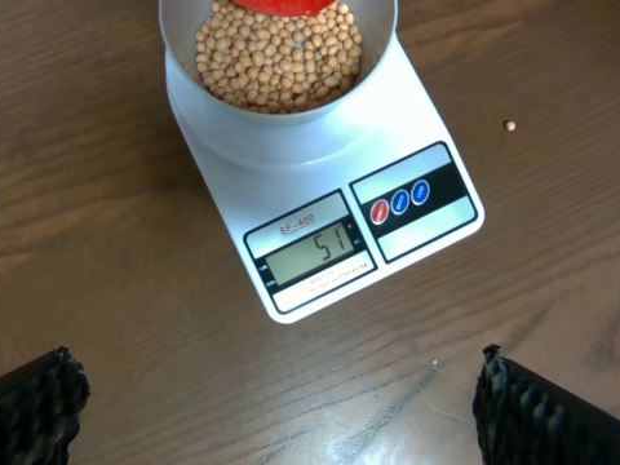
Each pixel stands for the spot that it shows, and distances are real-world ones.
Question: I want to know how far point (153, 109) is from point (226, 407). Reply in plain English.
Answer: Looks like 20.4 cm.

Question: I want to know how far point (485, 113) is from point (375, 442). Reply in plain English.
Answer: Looks like 23.2 cm.

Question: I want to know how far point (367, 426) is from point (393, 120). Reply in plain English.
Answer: Looks like 19.3 cm.

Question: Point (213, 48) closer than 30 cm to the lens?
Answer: yes

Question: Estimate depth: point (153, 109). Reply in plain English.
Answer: Close to 28.3 cm.

